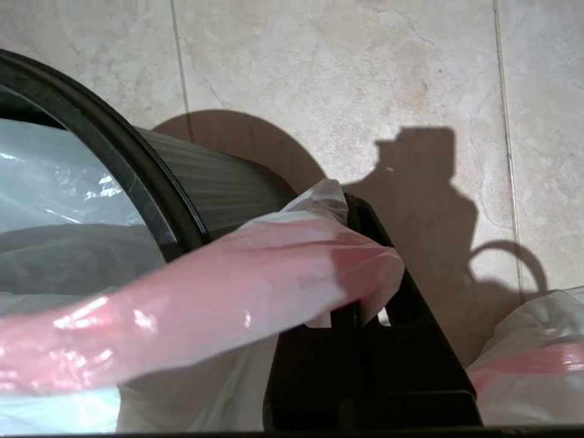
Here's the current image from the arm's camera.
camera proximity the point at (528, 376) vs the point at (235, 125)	the point at (528, 376)
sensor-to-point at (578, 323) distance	0.305 m
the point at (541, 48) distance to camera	0.327 m
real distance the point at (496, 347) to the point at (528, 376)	0.036 m
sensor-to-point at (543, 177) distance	0.334 m
